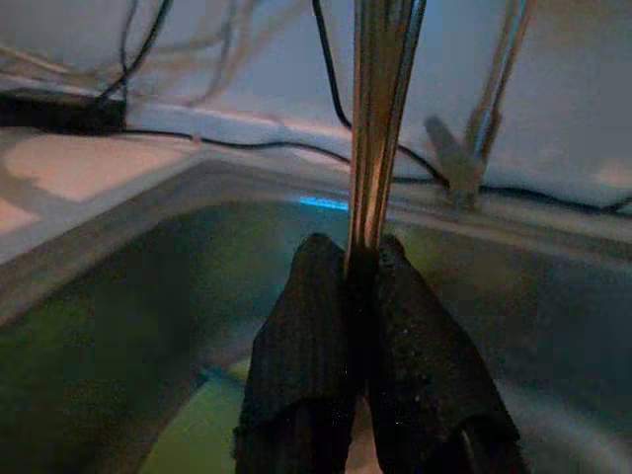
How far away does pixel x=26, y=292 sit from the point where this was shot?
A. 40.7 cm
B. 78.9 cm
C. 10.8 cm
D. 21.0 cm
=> D
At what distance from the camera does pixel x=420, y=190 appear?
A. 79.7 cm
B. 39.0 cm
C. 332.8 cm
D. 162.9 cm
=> B
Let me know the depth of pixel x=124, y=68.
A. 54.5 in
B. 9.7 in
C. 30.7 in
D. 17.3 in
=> D
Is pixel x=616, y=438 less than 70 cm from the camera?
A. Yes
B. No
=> A
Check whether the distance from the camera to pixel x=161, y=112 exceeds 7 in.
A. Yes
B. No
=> A
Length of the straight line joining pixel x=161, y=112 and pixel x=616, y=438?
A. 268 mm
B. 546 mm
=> B
